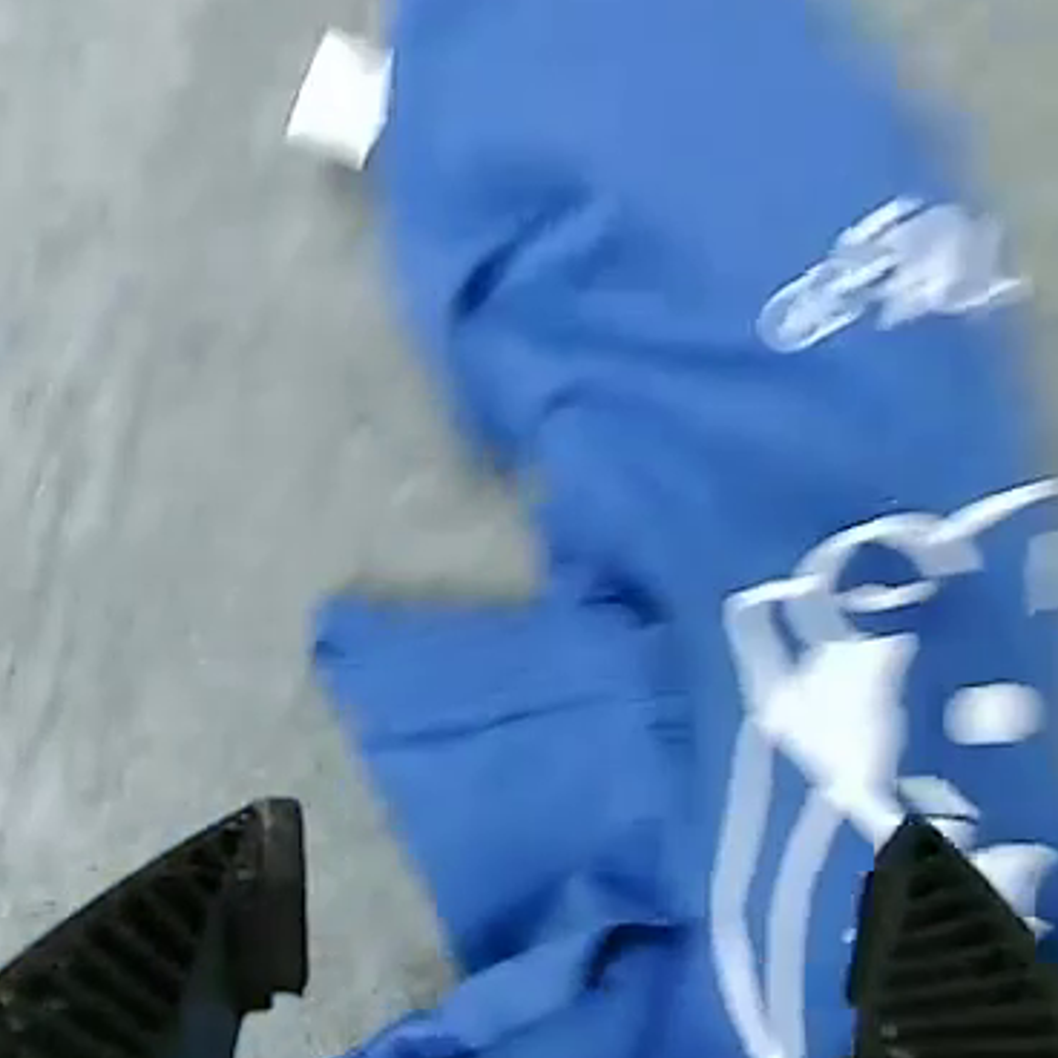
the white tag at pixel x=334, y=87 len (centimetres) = 2.5
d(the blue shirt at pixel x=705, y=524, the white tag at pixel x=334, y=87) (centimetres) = 11.4
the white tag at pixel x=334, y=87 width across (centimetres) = 1.7
